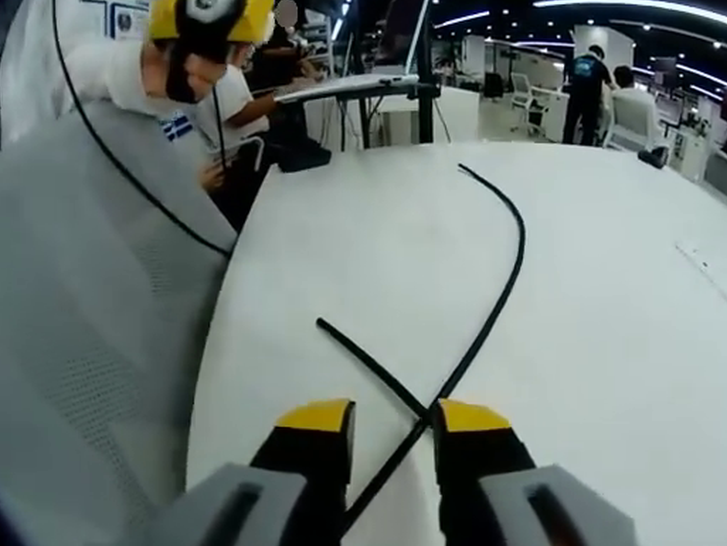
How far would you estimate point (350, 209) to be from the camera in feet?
1.224

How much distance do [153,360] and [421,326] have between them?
22.1 cm

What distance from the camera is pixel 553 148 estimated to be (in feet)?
1.856

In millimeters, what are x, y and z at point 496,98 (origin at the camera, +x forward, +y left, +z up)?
(4398, -2351, 3221)

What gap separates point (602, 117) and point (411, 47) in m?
3.191

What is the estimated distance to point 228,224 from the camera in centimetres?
35.2

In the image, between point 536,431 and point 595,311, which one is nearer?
point 536,431

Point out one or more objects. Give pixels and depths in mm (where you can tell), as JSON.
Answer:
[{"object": "table", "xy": [625, 355], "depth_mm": 157}, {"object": "thin black cable", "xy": [509, 287]}]

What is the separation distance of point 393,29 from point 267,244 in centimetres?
60.8

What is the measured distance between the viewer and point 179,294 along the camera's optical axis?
249mm

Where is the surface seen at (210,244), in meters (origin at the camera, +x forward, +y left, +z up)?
(0.310, 0.176, 0.031)

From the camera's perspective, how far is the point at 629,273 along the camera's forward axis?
22.2cm

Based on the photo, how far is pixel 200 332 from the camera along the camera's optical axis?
0.251m

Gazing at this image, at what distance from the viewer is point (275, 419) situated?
16.8 cm

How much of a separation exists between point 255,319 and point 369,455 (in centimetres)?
14.5

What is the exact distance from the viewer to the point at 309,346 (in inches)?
8.36

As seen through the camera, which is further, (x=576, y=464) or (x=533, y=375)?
(x=533, y=375)

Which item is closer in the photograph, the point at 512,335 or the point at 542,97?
the point at 512,335
